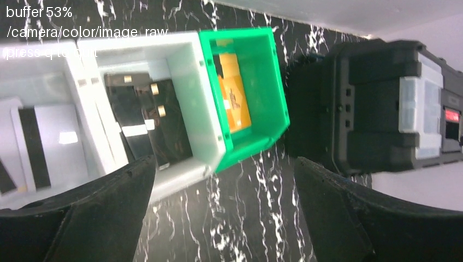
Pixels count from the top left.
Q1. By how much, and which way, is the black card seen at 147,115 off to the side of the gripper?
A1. left 3.9 in

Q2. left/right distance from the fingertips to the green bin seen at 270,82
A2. right 2.6 in

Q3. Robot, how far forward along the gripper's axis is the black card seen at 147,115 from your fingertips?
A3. 5.1 in

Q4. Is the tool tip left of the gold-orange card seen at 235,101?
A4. yes

